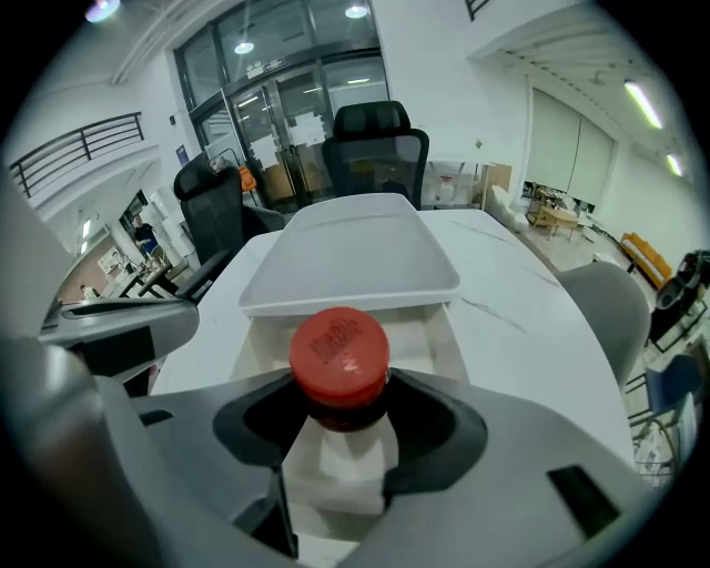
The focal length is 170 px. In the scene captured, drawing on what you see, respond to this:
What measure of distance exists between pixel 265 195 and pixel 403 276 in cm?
353.6

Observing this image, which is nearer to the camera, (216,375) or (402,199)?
(216,375)

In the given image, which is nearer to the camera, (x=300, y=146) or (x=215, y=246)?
(x=215, y=246)

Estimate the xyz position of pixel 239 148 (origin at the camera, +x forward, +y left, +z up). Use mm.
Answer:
(2051, 1936, 2412)

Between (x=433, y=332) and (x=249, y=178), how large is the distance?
3268 millimetres

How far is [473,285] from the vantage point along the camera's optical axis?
20.4cm

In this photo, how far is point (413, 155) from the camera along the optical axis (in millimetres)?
635

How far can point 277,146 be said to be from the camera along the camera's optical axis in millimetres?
2141

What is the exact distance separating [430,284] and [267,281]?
0.142 metres

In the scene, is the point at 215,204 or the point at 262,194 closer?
the point at 215,204

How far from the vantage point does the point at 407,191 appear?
73.2 centimetres

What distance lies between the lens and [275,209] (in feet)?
9.523

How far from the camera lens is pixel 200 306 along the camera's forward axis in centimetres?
27.9

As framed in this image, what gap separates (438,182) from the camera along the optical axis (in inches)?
72.67

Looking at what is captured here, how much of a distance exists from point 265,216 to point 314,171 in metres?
2.299

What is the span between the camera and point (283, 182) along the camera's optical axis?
256.5 cm

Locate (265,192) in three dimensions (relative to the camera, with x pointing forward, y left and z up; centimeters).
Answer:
(268.4, 160.5, 178.9)
